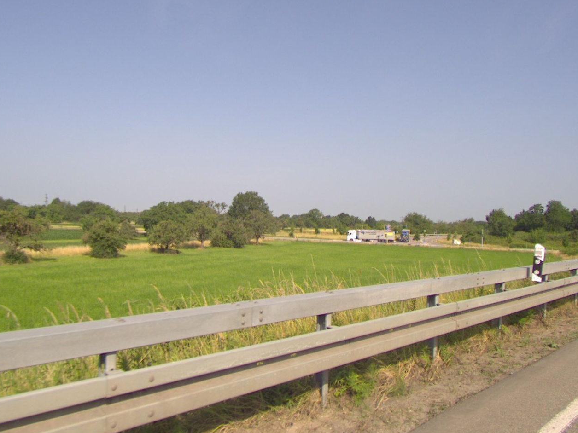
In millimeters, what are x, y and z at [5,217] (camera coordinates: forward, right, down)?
(51163, -33561, 71)

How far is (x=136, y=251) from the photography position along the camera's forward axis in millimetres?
77227

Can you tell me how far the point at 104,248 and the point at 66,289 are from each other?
34262mm

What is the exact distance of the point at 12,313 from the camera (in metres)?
24.5

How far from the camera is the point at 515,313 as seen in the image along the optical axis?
771 centimetres

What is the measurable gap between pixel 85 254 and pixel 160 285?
3527 centimetres

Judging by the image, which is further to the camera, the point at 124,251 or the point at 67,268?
the point at 124,251

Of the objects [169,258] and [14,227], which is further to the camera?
[169,258]

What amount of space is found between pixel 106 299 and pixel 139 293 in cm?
396

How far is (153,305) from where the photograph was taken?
2916 cm

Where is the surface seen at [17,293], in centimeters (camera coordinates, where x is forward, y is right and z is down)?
(3025, -1901, 517)

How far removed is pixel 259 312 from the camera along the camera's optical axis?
2829cm

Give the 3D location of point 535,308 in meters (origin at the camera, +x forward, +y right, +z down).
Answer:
(7.36, 3.74, 1.36)

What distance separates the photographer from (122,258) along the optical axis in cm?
6289

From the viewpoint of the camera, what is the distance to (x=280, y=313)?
28790mm

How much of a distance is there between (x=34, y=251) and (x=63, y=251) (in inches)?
252

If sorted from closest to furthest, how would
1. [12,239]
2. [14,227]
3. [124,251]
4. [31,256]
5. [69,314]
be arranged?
[69,314] < [12,239] < [14,227] < [31,256] < [124,251]

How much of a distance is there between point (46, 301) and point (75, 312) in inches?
176

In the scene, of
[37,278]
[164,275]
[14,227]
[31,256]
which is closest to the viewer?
[37,278]

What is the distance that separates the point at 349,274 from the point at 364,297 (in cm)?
1955

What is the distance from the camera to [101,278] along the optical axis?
3918 cm

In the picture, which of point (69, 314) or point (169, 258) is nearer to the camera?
point (69, 314)

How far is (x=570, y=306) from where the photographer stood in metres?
9.26
